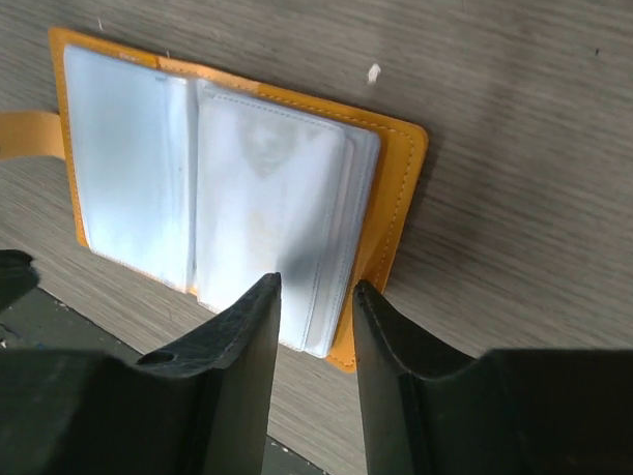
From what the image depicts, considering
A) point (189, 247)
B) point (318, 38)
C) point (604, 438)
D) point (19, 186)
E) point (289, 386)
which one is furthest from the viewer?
point (19, 186)

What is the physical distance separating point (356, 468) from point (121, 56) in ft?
0.688

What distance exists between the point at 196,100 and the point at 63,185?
114 millimetres

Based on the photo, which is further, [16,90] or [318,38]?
[16,90]

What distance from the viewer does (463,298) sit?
0.448ft

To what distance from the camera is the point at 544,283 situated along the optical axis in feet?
0.402

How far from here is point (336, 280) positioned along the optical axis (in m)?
0.144

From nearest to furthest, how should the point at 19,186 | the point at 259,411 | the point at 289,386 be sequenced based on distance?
the point at 259,411, the point at 289,386, the point at 19,186

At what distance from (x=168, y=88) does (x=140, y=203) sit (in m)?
0.053

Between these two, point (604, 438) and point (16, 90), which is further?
point (16, 90)

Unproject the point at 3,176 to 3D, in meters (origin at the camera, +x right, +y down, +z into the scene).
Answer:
(-0.179, -0.035, 0.232)

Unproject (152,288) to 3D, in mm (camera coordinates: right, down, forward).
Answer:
(-85, 26, 212)

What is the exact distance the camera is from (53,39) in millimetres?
167

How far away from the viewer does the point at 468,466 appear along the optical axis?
4.2cm

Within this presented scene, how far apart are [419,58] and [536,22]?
0.030 meters

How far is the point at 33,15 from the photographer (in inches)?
6.78

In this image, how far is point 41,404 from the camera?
32 mm

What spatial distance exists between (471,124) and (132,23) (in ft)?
0.423

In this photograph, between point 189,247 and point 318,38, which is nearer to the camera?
point 318,38

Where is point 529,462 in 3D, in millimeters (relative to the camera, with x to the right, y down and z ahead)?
(16, 17, 30)

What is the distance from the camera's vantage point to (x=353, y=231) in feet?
0.440

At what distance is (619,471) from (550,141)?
9.8 centimetres

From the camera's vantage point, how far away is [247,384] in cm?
8.4
